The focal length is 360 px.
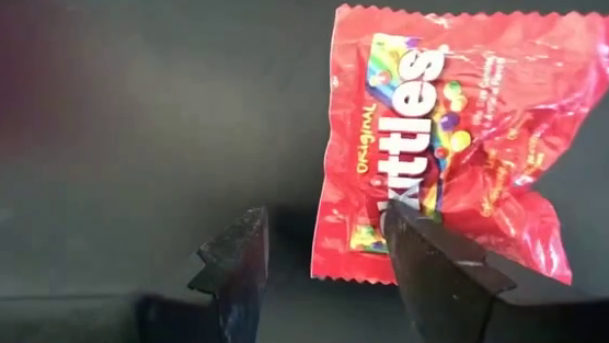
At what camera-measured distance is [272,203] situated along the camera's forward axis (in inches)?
4.69

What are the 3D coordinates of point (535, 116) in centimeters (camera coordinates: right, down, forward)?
(6.1, -1.4, 9.5)

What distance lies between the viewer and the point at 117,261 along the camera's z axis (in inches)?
4.93

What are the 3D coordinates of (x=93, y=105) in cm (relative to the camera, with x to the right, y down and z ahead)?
(-7.6, -2.4, 12.5)

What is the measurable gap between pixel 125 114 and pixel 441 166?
106mm

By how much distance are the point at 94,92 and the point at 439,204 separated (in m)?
0.121

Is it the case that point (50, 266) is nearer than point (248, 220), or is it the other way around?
point (248, 220)

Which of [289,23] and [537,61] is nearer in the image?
[537,61]

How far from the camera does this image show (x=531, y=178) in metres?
0.097

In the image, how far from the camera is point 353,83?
0.104 m

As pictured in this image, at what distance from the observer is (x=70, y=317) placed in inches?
1.33

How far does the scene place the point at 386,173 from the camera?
0.103 metres

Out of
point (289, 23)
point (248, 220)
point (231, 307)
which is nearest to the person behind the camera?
point (231, 307)

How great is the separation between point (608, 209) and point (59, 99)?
18.5cm

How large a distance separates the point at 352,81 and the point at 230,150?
1.82 inches

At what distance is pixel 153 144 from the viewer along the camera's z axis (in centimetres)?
12.3

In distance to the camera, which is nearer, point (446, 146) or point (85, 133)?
point (446, 146)

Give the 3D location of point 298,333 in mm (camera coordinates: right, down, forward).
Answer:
(-2, 54, 119)

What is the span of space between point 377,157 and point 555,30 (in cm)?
5.6

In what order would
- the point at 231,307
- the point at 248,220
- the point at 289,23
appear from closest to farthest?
the point at 231,307 → the point at 248,220 → the point at 289,23

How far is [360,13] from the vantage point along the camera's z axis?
0.104 m

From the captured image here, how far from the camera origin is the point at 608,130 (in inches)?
4.26

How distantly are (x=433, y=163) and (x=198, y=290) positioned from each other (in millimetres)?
71
